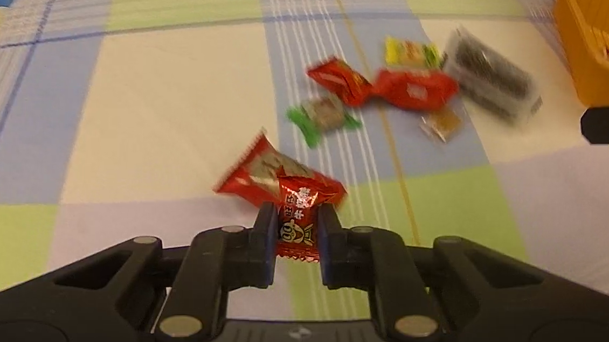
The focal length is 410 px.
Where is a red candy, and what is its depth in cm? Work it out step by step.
Pixel: (406, 90)
Edges: (309, 78), (451, 95)
Span in pixels = √((451 - 309)² + (95 - 78)²) = 143 px
Physical span ≈ 10.4 cm
Distance from the camera = focal length · physical span / span in pixels = 410 · 10.4 / 143 = 29.8 cm
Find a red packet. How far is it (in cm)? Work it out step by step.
Pixel: (302, 196)
Edges: (305, 260), (311, 177)
Span in pixels = √((311 - 305)² + (260 - 177)²) = 83 px
Physical span ≈ 3.3 cm
Distance from the camera = focal length · physical span / span in pixels = 410 · 3.3 / 83 = 16.3 cm
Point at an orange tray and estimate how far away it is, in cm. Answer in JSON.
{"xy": [598, 14], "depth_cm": 38.9}
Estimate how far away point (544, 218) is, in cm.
23.7
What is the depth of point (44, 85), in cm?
29.3
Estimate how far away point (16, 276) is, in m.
0.190
